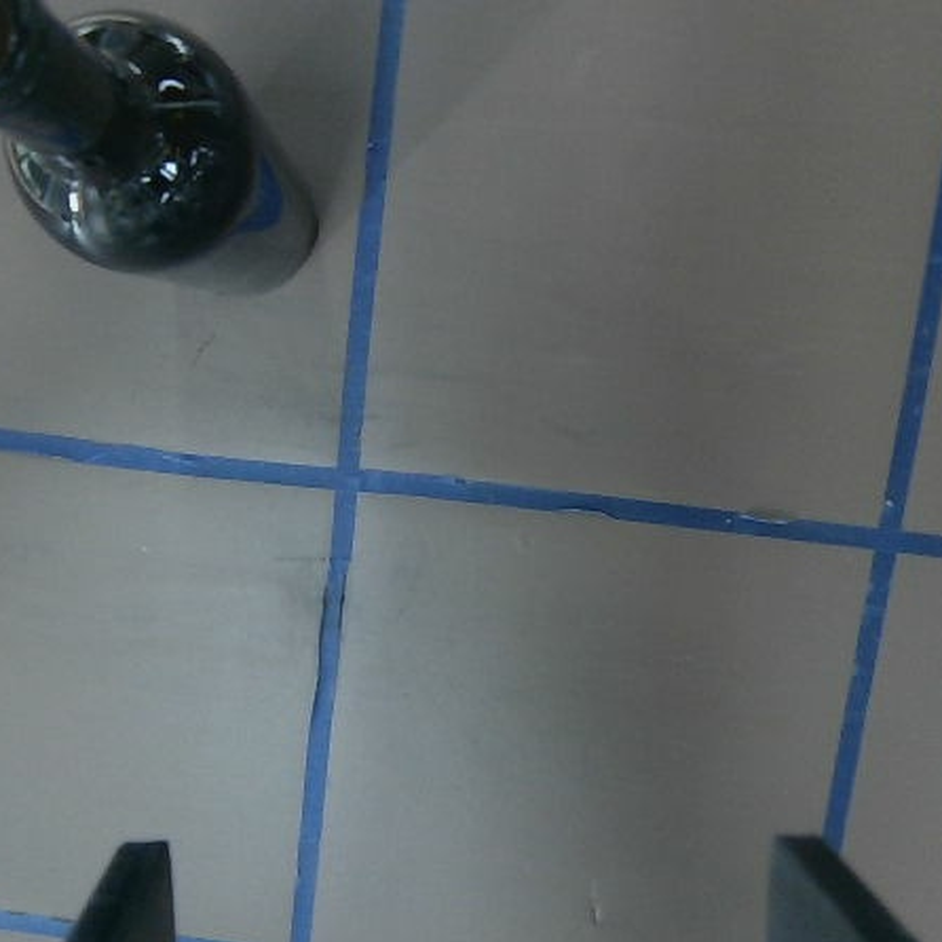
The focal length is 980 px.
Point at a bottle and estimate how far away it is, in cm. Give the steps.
Position in the image: (144, 163)
Edge pixels: (24, 199), (203, 44)
Apparent size = √((203 − 24)² + (199 − 44)²) = 237 px
Actual size ≈ 6.6 cm
Distance from the camera = focal length × actual size ÷ apparent size = 980 × 6.6 ÷ 237 = 27.3 cm
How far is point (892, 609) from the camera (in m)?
0.44
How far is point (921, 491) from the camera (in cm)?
42.8
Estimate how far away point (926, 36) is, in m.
0.40
